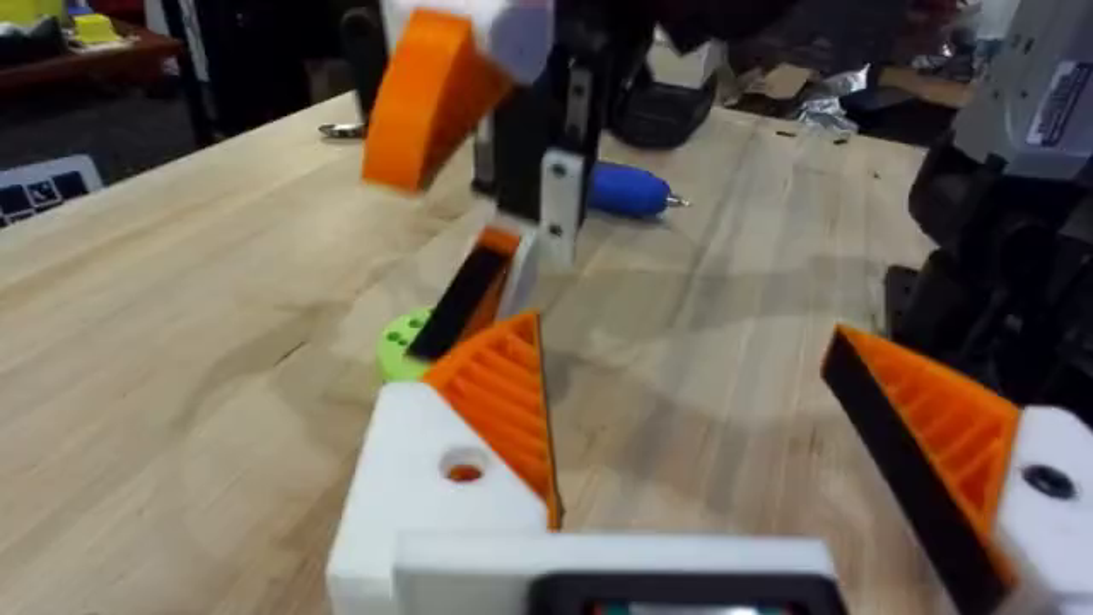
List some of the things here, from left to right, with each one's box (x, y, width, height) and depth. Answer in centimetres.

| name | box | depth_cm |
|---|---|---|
| yellow plastic object | [73, 14, 47, 30] | 133.6 |
| lime green round object | [377, 309, 55, 74] | 39.2 |
| blue screwdriver | [589, 162, 101, 55] | 59.6 |

